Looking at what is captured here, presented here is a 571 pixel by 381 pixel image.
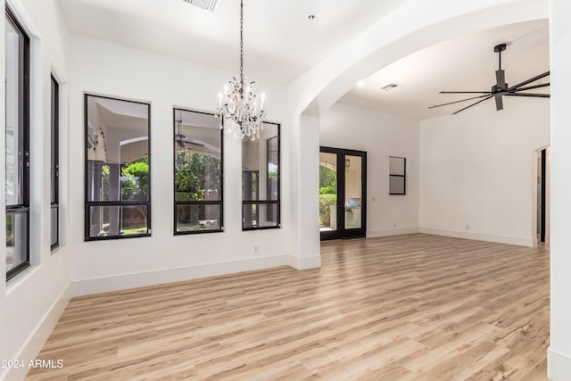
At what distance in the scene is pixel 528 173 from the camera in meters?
6.73

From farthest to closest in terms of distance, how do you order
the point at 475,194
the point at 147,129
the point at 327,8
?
the point at 475,194
the point at 147,129
the point at 327,8

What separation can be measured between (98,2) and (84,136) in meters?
1.53

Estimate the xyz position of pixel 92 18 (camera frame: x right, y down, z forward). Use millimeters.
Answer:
(-2192, -1954, 3285)

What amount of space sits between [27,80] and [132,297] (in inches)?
98.3

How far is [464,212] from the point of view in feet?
26.1

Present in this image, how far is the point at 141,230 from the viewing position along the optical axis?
401 cm

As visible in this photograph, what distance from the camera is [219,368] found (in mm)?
2111

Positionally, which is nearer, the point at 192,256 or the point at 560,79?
the point at 560,79

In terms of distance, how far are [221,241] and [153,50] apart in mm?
2906

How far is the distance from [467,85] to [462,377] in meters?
5.67

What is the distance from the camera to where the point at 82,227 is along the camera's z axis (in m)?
3.59

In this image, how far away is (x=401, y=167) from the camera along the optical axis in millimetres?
8773

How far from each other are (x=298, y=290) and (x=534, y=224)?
20.8ft

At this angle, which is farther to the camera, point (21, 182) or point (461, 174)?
point (461, 174)

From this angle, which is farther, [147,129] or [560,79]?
[147,129]

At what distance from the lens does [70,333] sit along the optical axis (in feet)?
8.66

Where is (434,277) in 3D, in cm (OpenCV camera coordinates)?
(221, 130, 431)

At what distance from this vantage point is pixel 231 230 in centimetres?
461

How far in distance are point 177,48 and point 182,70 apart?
0.36 metres

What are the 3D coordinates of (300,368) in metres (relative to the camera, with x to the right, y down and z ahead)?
(0.11, 1.29, 2.09)

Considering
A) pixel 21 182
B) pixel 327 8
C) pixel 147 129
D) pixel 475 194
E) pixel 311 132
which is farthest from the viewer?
pixel 475 194

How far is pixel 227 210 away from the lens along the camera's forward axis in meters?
4.59
